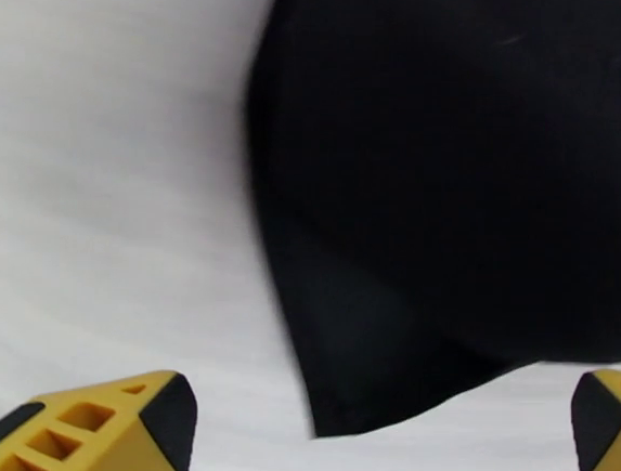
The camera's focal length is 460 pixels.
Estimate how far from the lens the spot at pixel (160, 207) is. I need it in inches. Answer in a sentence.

The spot at pixel (160, 207) sits 6.5in from the camera.

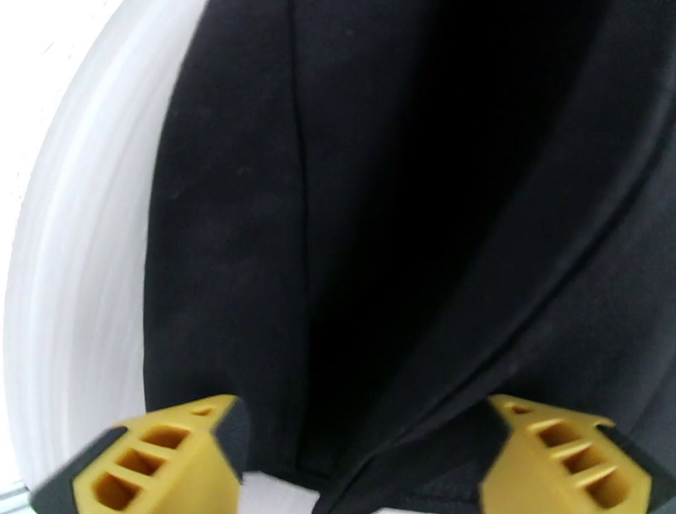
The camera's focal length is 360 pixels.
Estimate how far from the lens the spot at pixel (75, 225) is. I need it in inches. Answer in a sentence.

The spot at pixel (75, 225) sits 6.0in from the camera.

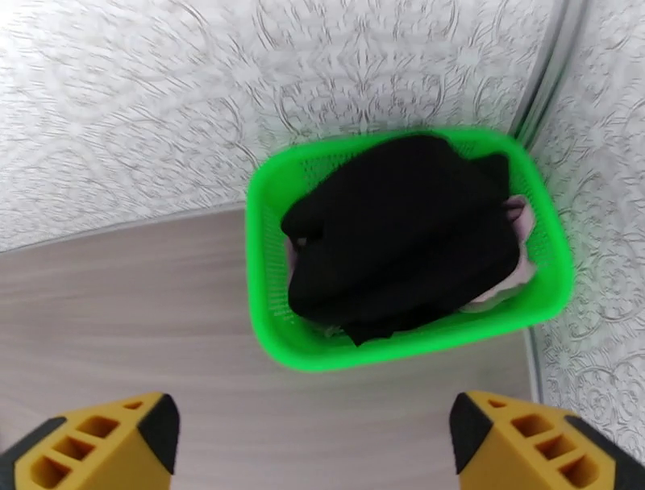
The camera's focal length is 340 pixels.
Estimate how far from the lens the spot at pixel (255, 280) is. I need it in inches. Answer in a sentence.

The spot at pixel (255, 280) sits 13.4in from the camera.

